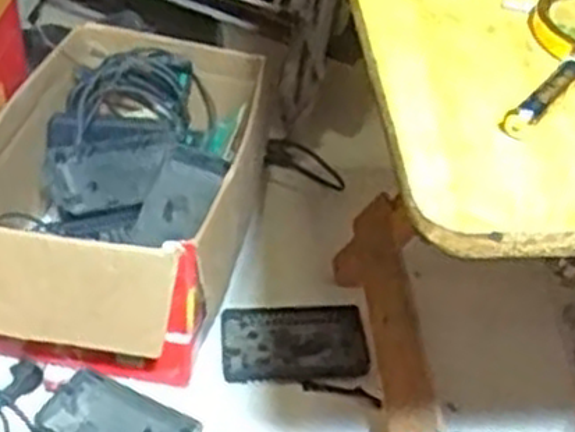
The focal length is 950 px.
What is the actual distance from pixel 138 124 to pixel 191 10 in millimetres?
300

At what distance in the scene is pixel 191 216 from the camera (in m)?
1.039

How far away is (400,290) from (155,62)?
42.0 cm

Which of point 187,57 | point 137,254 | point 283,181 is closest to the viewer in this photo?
point 137,254

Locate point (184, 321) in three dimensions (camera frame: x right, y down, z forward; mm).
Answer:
(-101, 103, 953)

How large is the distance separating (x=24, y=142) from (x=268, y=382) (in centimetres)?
39.2

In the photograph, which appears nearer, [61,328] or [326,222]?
[61,328]

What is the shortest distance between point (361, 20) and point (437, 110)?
0.091 m

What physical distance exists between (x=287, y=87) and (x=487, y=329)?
41.5cm

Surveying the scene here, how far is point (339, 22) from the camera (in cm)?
118.4

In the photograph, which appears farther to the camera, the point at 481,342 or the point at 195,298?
the point at 481,342

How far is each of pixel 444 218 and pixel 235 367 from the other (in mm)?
670

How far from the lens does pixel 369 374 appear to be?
101.9cm

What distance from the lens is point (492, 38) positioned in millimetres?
521

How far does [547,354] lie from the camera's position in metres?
1.094

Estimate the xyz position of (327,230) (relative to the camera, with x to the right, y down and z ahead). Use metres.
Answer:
(0.055, 0.019, 1.272)

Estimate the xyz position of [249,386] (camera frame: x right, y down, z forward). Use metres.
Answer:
(-0.039, 0.181, 1.030)

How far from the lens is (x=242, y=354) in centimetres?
104.7

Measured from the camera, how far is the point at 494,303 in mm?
1121

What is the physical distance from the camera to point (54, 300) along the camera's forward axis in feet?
3.040

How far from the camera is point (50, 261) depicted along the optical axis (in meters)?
0.904

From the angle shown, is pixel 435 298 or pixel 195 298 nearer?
pixel 195 298

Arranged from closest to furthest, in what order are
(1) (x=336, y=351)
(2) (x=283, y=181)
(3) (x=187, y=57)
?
(1) (x=336, y=351), (3) (x=187, y=57), (2) (x=283, y=181)
